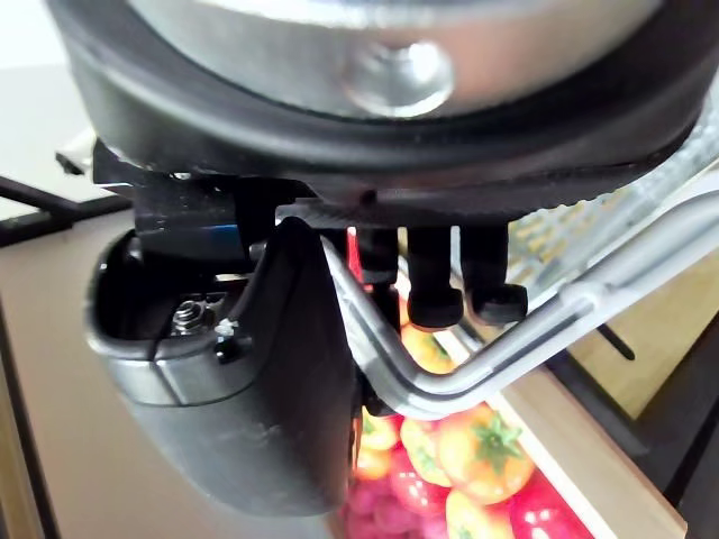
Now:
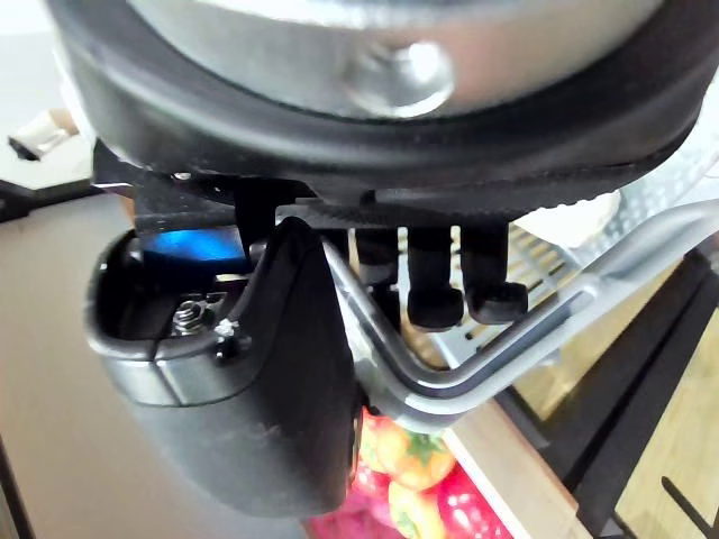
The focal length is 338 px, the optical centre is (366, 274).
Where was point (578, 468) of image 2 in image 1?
[677, 481]
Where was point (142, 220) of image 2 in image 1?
on the gripper
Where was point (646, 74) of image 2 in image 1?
on the gripper
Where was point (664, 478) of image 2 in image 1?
out of view
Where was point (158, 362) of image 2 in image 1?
on the gripper
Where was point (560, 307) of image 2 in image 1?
moved
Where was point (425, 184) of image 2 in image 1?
on the gripper
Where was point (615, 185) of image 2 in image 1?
on the gripper
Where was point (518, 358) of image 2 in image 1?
moved
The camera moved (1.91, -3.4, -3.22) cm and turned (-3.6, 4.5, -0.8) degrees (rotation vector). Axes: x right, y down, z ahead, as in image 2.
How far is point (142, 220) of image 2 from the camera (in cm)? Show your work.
Same point in image 1: it moves with the camera, so can't triangulate
Estimated depth ≈ 6.2 cm
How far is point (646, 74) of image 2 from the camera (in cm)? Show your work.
Same point in image 1: it moves with the camera, so can't triangulate
Estimated depth ≈ 4.5 cm
